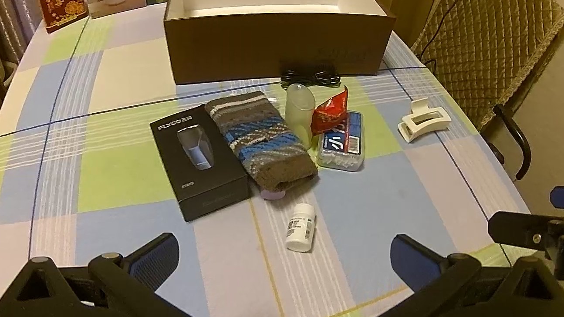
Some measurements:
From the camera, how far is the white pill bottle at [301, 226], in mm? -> 334 millimeters
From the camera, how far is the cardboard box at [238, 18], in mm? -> 409 millimeters
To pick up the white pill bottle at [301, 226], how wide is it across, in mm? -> 28 millimeters
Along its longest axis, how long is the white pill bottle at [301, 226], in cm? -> 5.3 centimeters
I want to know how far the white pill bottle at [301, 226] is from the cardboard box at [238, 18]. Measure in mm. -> 283 millimeters
